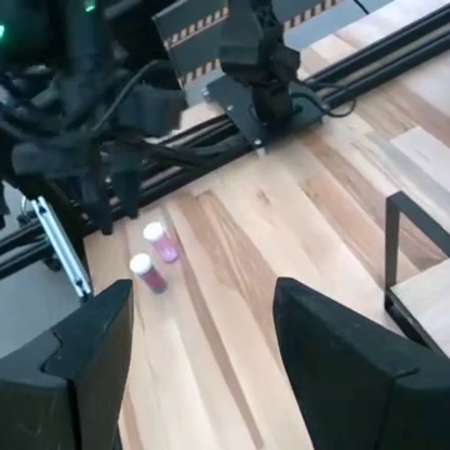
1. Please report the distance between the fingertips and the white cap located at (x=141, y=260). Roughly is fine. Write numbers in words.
forty centimetres
